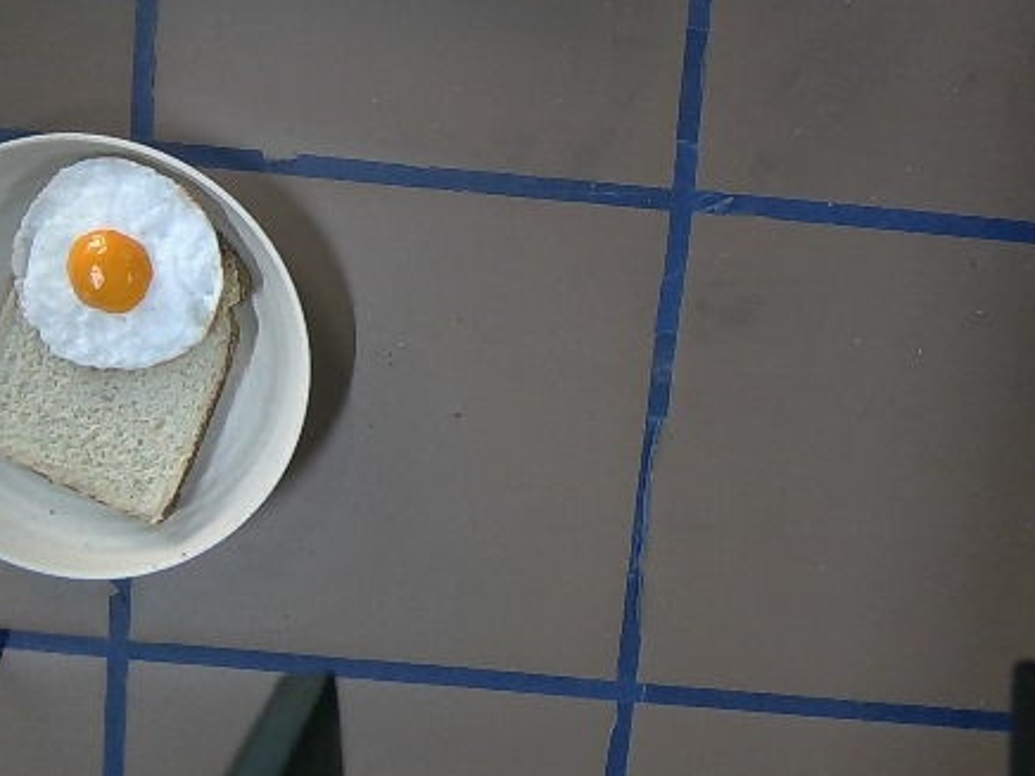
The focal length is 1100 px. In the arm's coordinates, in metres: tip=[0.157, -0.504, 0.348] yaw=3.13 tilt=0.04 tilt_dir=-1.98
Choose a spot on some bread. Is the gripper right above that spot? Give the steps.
Bread: pixel (115, 435)
Where the gripper would land: (604, 358)
Offset right in the image ≈ -0.221 m
Offset up in the image ≈ -0.028 m
Image right, in the arm's axes = (cos(yaw), sin(yaw)) = (cos(3.13), sin(3.13)) = (-1.000, 0.012)
Image up, in the arm's axes = (-sin(yaw), cos(yaw)) = (-0.012, -1.000)
Move = offset right * image right + offset up * image up = -0.221 * (-1.000, 0.012) + (-0.028) * (-0.012, -1.000) = (0.221, 0.025) m
Goal = tip + move = (0.157, -0.504) + (0.221, 0.025) = (0.378, -0.479) m
Distance to move = sqrt(0.221^2 + 0.025^2) = 0.222 m
Lined up (within 0.02 m)? 0.222 >= 0.02, so no
